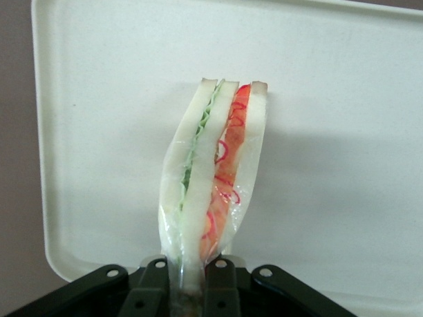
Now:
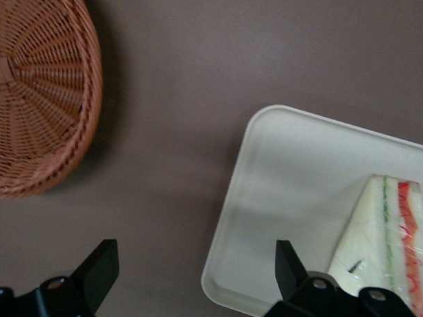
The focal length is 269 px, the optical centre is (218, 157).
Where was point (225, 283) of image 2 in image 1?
[86, 258]
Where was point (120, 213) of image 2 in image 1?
out of view
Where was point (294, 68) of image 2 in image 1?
out of view
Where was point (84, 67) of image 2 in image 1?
out of view
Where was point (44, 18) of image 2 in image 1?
out of view
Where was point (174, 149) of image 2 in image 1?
out of view
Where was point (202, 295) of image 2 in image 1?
[63, 281]
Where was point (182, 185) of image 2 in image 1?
out of view
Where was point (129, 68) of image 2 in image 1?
out of view
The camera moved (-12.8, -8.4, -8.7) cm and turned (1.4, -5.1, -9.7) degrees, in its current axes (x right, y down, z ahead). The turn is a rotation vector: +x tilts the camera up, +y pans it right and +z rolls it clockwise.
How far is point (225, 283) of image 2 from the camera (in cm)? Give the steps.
In image 1: (86, 258)
Lens distortion: small
Corrected for the turn = (86, 258) rotated by (-1.4, 5.1, 9.7) degrees = (99, 240)
Parallax in x = 99 - 225 = -126 px
Pixels from centre = 99 - 218 = -119 px
Depth = (focal length * move right - pixels from centre * move ahead) / parallax = (269 * (-12.8) - (-119) * (-8.7)) / (-126) = (-3443.2 - 1035.3) / (-126) = -4478.5 / (-126) = 35.5 cm
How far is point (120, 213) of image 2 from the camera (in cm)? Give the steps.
In image 1: out of view, so can't triangulate
Depth by eye: about 35.3 cm
